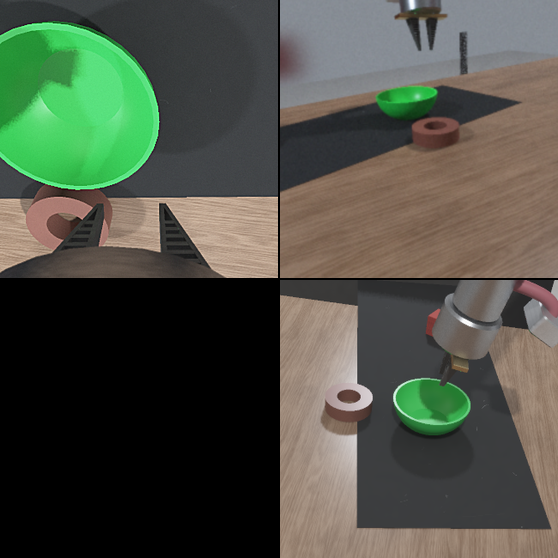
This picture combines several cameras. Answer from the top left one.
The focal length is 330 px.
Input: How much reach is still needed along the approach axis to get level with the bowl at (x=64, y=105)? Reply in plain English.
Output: The along-axis distance from the fingertips to the bowl at (x=64, y=105) works out to 10.3 cm.
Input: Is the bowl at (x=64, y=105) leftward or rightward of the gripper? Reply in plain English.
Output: Relative to my fingers, the bowl at (x=64, y=105) is on my left.
